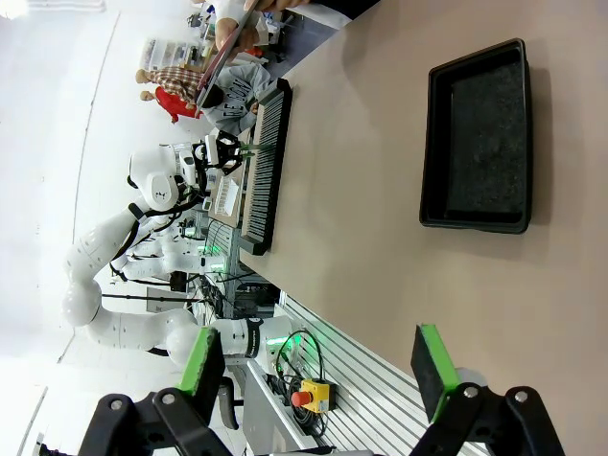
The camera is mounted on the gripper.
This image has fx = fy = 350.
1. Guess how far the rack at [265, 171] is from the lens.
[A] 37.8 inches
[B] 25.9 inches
[A] 37.8 inches
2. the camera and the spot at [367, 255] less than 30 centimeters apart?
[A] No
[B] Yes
[A] No
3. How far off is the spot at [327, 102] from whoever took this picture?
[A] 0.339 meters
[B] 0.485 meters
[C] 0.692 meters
[C] 0.692 meters
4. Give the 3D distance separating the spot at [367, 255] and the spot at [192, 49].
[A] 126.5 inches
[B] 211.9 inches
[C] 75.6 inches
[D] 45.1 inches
[B] 211.9 inches
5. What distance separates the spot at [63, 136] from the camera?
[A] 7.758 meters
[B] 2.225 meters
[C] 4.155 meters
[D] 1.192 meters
[C] 4.155 meters
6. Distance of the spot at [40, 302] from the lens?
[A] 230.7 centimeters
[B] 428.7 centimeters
[B] 428.7 centimeters
